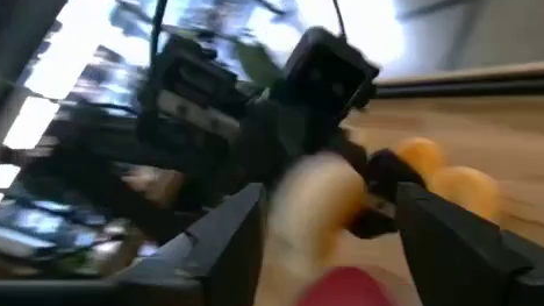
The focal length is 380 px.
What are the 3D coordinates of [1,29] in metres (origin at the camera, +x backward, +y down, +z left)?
(-3.696, -1.161, 2.531)

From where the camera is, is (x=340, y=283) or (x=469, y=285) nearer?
(x=469, y=285)

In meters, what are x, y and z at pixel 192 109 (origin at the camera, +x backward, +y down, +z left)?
(-0.221, -0.025, 0.045)

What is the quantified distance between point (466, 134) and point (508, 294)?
16.10 inches

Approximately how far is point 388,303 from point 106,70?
4.245 metres

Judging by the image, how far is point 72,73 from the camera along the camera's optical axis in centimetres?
396.8

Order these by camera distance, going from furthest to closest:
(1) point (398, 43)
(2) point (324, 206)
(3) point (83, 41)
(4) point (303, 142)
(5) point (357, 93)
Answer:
1. (3) point (83, 41)
2. (1) point (398, 43)
3. (5) point (357, 93)
4. (4) point (303, 142)
5. (2) point (324, 206)

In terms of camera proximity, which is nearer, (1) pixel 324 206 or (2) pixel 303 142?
(1) pixel 324 206

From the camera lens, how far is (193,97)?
22.0 cm

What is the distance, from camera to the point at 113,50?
405.5 centimetres

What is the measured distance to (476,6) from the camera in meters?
1.798

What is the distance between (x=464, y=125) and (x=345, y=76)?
10.38 inches

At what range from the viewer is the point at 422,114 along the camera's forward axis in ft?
1.629

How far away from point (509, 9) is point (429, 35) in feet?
1.525

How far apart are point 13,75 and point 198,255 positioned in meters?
4.535

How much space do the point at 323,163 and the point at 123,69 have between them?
432.7 cm

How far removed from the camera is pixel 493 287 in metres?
0.062

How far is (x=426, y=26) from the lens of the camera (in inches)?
82.04

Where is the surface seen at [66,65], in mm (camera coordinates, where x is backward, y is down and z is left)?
(-3939, -882, 2060)

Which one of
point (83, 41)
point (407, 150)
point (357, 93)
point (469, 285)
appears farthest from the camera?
point (83, 41)

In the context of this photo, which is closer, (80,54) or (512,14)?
(512,14)

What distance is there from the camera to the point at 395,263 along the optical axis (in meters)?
0.422

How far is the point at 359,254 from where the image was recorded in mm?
478
